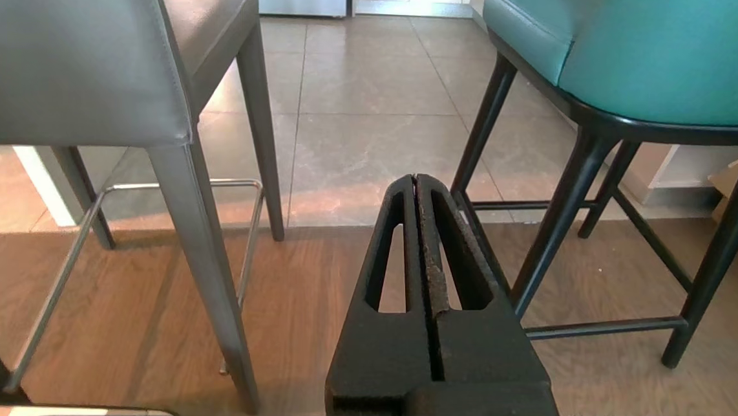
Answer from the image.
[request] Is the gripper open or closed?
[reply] The gripper looks closed, with its two fingers together.
[request] How far is the grey stool seen at (x=75, y=57) from me, looking through this camera?
[reply] 317mm
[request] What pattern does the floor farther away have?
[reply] It has large grey tiles separated by thin lines.
[request] Tell me how far into the scene pixel (x=28, y=121) sits, measured from the camera.
[reply] 347mm
[request] Identify the one closer to the camera: pixel (x=132, y=365) or the teal stool seen at (x=643, y=44).
[reply] The teal stool seen at (x=643, y=44)
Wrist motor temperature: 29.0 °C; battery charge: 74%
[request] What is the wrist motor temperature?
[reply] 29.0 °C
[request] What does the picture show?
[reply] A black gripper points out over a floor of wood and tile, between a grey seat and a teal one, both on tall legs.
